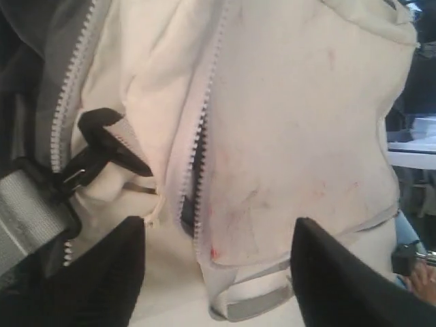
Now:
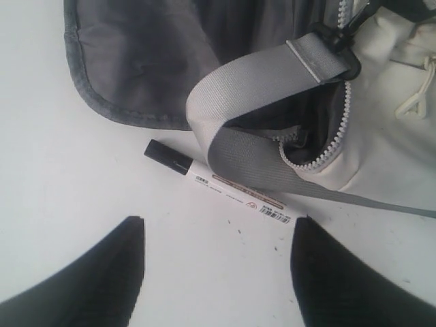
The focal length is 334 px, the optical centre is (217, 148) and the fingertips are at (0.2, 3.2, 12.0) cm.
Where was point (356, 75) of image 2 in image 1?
[78, 233]
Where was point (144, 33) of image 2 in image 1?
out of view
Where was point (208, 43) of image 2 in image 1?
out of view
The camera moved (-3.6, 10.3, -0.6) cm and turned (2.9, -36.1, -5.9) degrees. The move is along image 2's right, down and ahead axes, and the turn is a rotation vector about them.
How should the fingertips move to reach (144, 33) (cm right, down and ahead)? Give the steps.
Same point in image 1: out of view, so can't triangulate
Estimated depth ≈ 24.1 cm
Right of the camera = (x − centre x) × depth ÷ focal length = (144 − 217) × 24.1 ÷ 334 = -5.3 cm
Down from the camera = (y − centre y) × depth ÷ focal length = (33 − 148) × 24.1 ÷ 334 = -8.3 cm
Offset = (right, down, depth) − fingertips = (-5.3, -8.3, 24.1) − (0.2, 3.2, 12.0) = (-5.5, -11.5, 12.1) cm
Between the fingers? no
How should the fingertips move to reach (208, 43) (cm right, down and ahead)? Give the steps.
Same point in image 1: out of view, so can't triangulate
Estimated depth ≈ 24.2 cm
Right of the camera = (x − centre x) × depth ÷ focal length = (208 − 217) × 24.2 ÷ 334 = -0.7 cm
Down from the camera = (y − centre y) × depth ÷ focal length = (43 − 148) × 24.2 ÷ 334 = -7.6 cm
Offset = (right, down, depth) − fingertips = (-0.7, -7.6, 24.2) − (0.2, 3.2, 12.0) = (-0.9, -10.8, 12.2) cm
Between the fingers? no
